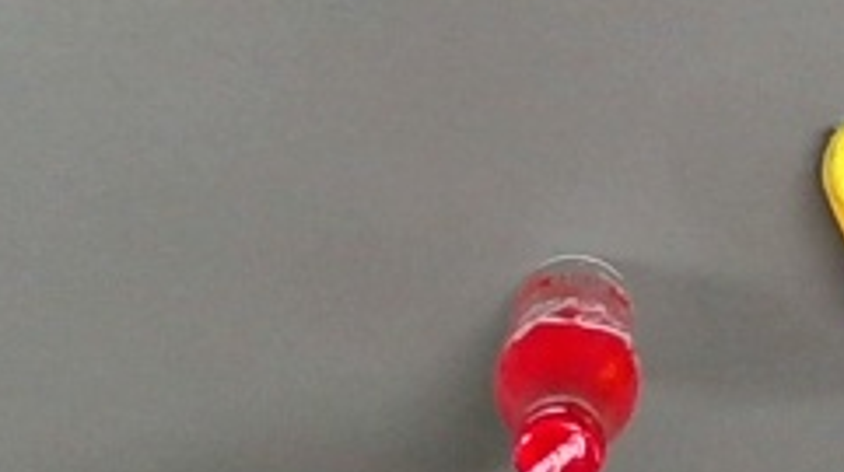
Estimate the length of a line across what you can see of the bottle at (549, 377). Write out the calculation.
Real size ≈ 4.9 cm
Edges: (499, 377), (639, 377)
Size in the image = 639 − 499 = 140 px
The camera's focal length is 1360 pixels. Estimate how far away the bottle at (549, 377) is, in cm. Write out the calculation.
Depth = focal length × real size / size in the image = 1360 × 4.9 / 140 = 47.6 cm
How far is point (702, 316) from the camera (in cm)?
59.3
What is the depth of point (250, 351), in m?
0.591
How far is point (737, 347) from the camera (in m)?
0.596
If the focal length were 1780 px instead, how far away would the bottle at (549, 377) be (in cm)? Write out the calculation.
Depth = focal length × real size / size in the image = 1780 × 4.9 / 140 = 62.3 cm
